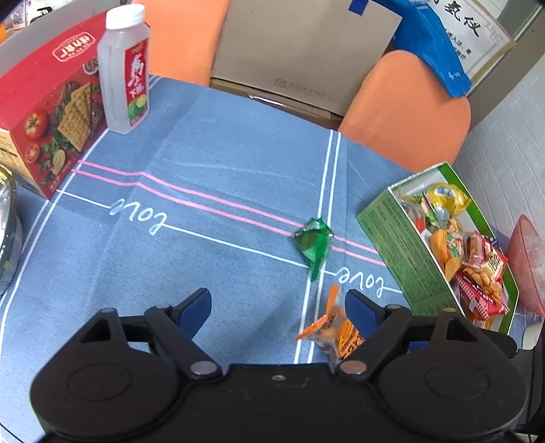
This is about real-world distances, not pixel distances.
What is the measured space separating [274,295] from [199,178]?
14.4 centimetres

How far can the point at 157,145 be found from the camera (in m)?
0.255

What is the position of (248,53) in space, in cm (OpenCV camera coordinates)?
(-7.8, -46.1, 52.9)

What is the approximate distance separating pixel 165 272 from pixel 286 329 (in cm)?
11.9

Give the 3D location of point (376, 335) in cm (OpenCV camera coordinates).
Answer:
(3.2, 3.4, 7.4)

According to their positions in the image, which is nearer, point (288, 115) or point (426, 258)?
point (426, 258)

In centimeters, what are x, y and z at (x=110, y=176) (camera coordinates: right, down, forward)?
(-18.0, -6.0, 22.1)

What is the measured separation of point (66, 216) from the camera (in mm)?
187

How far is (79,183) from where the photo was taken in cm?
20.4

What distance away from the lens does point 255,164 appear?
0.950ft

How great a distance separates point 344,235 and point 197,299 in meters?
0.206

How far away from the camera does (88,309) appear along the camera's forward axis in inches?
6.41

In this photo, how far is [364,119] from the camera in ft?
1.798

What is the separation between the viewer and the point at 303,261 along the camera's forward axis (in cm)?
25.3

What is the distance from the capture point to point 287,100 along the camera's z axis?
0.646 m

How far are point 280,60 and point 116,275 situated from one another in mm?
620

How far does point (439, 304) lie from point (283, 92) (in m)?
0.640

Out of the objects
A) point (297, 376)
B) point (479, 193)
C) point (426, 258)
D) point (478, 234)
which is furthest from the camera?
point (479, 193)

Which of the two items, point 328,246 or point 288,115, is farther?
point 288,115

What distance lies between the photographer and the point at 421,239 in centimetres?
23.2

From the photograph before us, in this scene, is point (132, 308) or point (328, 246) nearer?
point (132, 308)

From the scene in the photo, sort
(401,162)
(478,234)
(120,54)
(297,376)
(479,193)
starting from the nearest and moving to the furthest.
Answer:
(297,376) → (120,54) → (478,234) → (401,162) → (479,193)

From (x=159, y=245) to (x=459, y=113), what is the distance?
75.0cm
